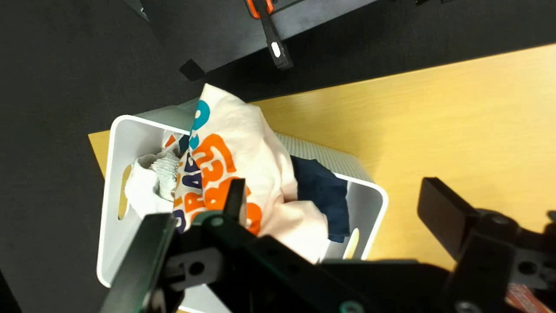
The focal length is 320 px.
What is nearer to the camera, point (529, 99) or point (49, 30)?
point (529, 99)

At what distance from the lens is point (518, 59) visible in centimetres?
50.1

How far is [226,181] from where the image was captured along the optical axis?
0.336 metres

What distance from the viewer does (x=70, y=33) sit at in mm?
1392

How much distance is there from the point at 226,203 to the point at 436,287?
80mm

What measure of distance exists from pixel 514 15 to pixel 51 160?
211.2 centimetres

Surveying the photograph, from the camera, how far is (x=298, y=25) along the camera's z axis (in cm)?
44.7

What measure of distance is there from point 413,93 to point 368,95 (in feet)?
0.237

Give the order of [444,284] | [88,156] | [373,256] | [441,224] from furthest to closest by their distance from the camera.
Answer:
[88,156] > [373,256] > [441,224] > [444,284]

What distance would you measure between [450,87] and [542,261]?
0.474 meters

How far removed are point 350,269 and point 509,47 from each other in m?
1.447

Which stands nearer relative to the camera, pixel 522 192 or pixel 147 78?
pixel 522 192

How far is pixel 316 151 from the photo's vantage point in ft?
1.655

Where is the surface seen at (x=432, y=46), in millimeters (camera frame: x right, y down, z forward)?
(586, -425, 1217)

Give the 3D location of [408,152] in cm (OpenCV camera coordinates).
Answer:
(22.8, -0.9, 55.9)

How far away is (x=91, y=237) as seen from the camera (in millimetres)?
1725

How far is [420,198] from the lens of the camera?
16.2 cm

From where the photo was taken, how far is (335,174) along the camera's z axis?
0.414 meters

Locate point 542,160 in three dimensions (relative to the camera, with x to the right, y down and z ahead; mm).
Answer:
(447, 5, 541)

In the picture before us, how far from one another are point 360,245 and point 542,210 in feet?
1.187

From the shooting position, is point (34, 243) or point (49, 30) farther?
point (34, 243)

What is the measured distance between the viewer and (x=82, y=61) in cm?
142.4

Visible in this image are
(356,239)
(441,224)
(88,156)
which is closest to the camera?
(441,224)
